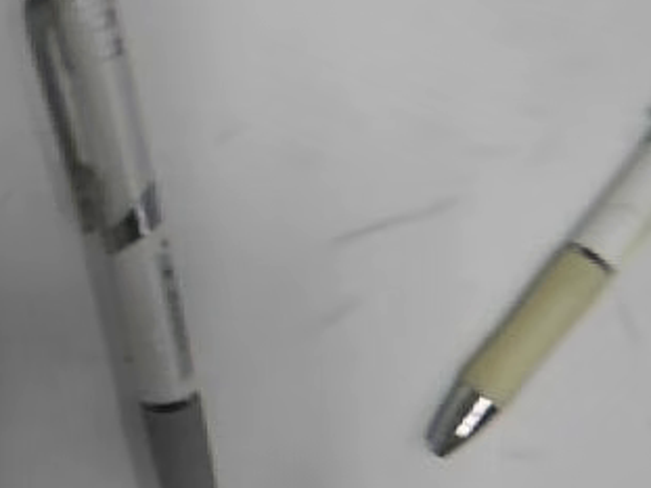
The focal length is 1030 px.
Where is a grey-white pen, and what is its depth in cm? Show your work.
Position in the image: (130, 279)
Edge pixels: (92, 281), (170, 262)
Apparent size = √((170 - 92)² + (281 - 262)²) = 80 px
Actual size ≈ 1.5 cm
Distance = focal length · actual size / apparent size = 1030 · 1.5 / 80 = 19.3 cm
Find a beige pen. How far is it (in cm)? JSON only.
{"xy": [620, 206], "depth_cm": 23.4}
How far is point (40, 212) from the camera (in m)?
0.191
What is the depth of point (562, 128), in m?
0.226
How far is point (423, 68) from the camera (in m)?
0.211
